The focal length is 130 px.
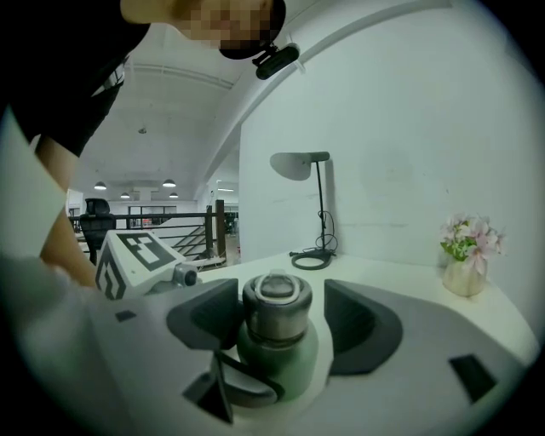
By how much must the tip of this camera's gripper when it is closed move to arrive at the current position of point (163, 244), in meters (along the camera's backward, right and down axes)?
(-0.020, -0.133, -0.020)

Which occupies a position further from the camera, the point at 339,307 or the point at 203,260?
the point at 203,260

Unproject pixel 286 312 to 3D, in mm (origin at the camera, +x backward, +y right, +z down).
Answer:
(-66, 6, 57)

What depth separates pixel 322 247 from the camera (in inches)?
22.23

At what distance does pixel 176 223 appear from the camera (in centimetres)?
230.8

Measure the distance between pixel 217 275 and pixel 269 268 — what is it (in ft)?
0.59

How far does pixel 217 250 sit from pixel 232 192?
10.672 ft

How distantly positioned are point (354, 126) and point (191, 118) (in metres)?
4.12

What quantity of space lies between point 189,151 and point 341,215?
207.07 inches

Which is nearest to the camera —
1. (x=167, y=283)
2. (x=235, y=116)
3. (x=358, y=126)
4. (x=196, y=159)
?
(x=167, y=283)

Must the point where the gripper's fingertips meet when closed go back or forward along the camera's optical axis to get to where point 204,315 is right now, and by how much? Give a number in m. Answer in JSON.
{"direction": "back", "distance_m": 0.054}

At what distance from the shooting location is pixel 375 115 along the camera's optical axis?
1.244ft

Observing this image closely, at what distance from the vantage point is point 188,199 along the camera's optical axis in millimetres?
5311

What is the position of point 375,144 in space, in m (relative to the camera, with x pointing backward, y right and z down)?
(-0.406, 0.398, -0.300)

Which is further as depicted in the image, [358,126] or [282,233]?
[282,233]

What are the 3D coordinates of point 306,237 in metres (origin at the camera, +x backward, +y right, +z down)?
(-0.700, 0.165, 0.108)

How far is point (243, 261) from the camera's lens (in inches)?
55.58

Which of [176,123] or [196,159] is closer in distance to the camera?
[176,123]

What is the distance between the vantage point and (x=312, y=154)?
500 millimetres

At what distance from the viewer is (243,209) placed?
1361 millimetres

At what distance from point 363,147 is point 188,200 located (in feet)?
21.95

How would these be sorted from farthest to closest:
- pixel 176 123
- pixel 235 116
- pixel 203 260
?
pixel 176 123, pixel 203 260, pixel 235 116

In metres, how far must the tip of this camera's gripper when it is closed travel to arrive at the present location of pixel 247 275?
0.33

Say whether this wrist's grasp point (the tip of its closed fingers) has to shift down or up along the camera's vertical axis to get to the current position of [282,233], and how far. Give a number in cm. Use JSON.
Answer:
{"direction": "down", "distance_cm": 5.6}

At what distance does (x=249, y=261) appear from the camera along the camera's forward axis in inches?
50.54

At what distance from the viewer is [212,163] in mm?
2687

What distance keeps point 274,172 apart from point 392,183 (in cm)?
73.6
